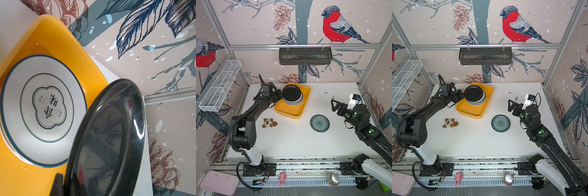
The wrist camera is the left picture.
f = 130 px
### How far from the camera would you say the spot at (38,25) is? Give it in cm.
20.6 centimeters

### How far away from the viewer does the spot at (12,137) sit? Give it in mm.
151 millimeters

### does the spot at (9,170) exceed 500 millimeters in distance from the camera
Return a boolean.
false

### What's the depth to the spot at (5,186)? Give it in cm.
17.7 centimeters

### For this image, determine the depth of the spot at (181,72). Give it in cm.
65.3 centimeters

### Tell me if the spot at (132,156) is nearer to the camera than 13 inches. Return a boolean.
true

